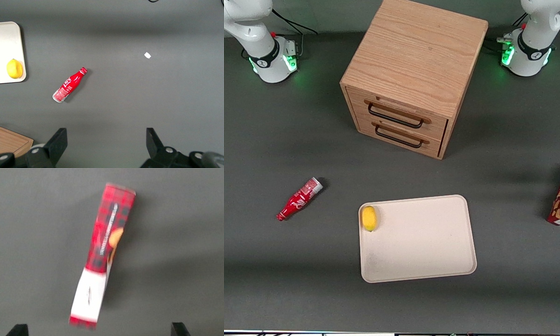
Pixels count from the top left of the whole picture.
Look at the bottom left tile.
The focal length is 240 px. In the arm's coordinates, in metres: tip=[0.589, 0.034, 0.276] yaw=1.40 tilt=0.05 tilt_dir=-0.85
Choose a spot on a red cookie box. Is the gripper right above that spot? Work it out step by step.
Red cookie box: at (105, 253)
Going straight down, the gripper lands at: (111, 256)
Offset right in the image ≈ -0.008 m
Offset up in the image ≈ 0.006 m
Image right, in the arm's axes = (cos(yaw), sin(yaw)) = (cos(1.40), sin(1.40)) = (0.170, 0.985)
Image up, in the arm's axes = (-sin(yaw), cos(yaw)) = (-0.985, 0.170)
Move = offset right × image right + offset up × image up = -0.008 × (0.170, 0.985) + 0.006 × (-0.985, 0.170) = (-0.007, -0.007) m
Target = tip + move = (0.589, 0.034) + (-0.007, -0.007) = (0.582, 0.027) m
Length of the move = √((-0.007)² + (-0.007)²) = 0.010 m
Lined up (within 0.02 m)? 0.010 < 0.02, so yes
